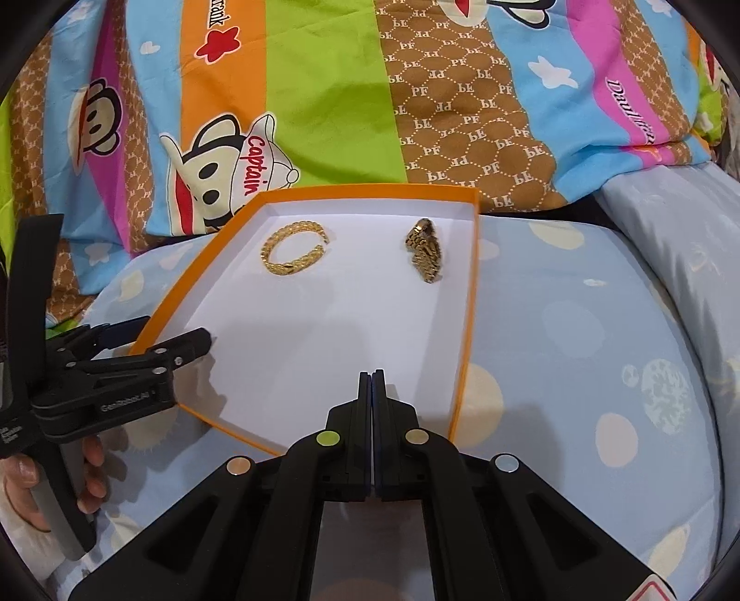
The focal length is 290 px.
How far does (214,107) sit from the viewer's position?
0.843 ft

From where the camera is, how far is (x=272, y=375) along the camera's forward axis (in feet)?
0.504

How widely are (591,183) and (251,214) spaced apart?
327 millimetres

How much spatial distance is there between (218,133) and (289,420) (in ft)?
1.149

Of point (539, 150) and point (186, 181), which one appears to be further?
point (186, 181)

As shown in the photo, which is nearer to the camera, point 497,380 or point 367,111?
point 497,380

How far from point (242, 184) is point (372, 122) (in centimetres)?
16.5

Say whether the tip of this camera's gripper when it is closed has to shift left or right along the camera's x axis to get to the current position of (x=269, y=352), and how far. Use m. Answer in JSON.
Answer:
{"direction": "left", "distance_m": 0.063}

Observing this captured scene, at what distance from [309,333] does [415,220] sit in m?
0.125

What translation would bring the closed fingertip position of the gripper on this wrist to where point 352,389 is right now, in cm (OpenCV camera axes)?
(-1.1, 0.3, 1.3)

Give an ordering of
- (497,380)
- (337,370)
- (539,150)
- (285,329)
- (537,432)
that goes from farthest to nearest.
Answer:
(539,150)
(285,329)
(337,370)
(497,380)
(537,432)

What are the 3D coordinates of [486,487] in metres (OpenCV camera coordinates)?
(0.030, 0.047, 0.061)

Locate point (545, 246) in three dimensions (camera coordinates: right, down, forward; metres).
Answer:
(0.131, -0.049, 0.184)

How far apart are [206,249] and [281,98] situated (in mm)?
205

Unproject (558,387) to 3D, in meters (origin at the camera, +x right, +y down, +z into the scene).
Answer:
(0.093, 0.038, 0.118)

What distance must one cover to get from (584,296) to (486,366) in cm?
9.0

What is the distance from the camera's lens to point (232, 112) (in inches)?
10.43

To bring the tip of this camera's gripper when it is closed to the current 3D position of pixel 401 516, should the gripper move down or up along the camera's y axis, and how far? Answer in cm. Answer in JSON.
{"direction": "down", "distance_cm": 4.9}

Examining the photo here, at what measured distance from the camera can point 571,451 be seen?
96 mm

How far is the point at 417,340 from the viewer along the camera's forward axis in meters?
0.153

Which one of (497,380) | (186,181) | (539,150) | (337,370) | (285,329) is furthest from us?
(186,181)

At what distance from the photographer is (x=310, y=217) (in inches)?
9.98

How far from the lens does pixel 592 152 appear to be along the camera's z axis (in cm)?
18.6

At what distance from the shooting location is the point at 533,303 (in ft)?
0.502

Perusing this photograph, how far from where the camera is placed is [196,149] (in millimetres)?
272

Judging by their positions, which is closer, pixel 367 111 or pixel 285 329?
pixel 285 329

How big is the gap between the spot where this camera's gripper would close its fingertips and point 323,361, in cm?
3.9
